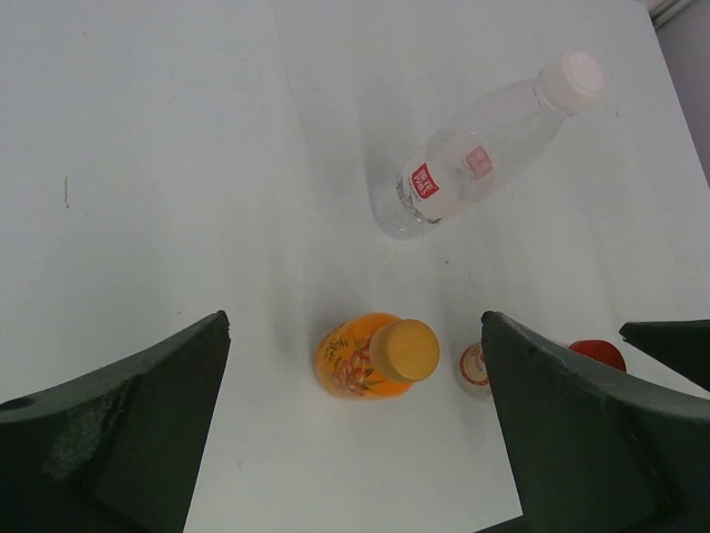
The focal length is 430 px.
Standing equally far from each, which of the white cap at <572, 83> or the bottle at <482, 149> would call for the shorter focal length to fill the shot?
The bottle
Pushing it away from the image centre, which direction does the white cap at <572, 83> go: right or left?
Right
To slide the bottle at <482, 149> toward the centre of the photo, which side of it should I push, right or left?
Right
